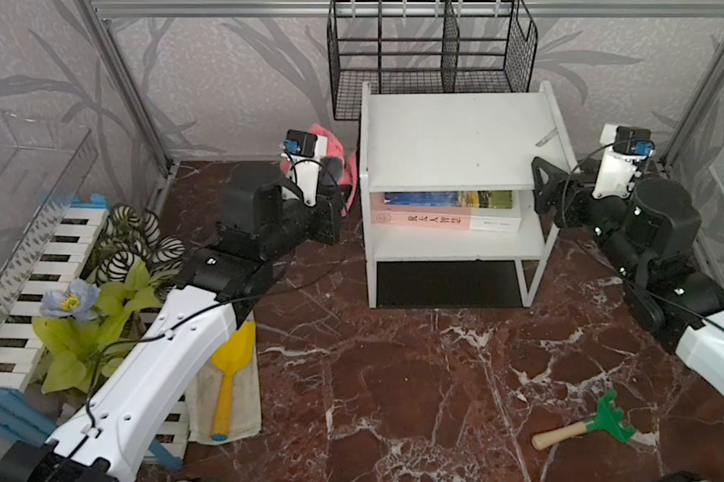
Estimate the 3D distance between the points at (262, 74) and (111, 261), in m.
0.54
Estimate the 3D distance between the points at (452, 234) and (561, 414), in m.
0.34
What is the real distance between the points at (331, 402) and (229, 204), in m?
0.46
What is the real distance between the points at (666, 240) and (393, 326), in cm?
54.3
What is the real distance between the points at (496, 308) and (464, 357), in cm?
11.7
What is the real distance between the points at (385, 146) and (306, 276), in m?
0.38
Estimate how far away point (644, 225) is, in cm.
55.8
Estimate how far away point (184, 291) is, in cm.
53.2
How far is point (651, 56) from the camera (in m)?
1.08
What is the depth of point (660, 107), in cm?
117.6
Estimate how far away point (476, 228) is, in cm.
88.4
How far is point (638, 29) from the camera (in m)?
1.03
